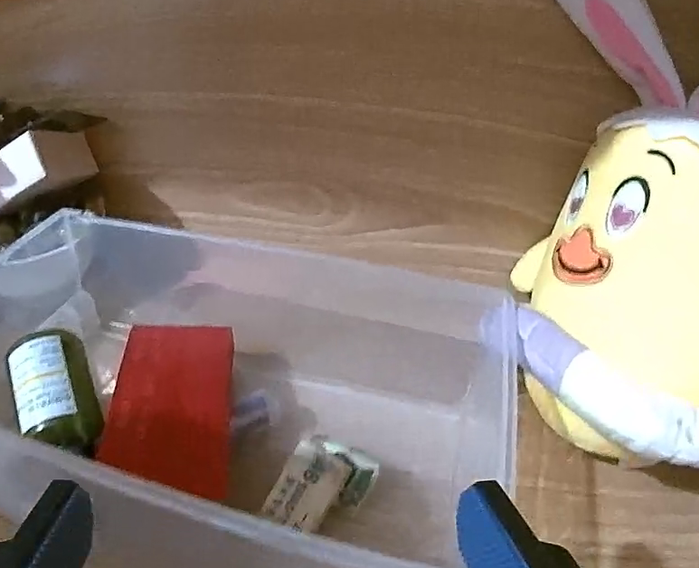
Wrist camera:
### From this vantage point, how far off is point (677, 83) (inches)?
I'd estimate 9.9 inches.

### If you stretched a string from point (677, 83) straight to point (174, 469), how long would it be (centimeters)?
Approximately 31.1 centimeters.

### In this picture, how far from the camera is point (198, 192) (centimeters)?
Somewhere near 37.6 centimeters.

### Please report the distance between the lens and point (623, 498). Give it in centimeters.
Its depth is about 25.3 centimeters.

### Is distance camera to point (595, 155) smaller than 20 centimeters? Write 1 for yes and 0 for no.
0

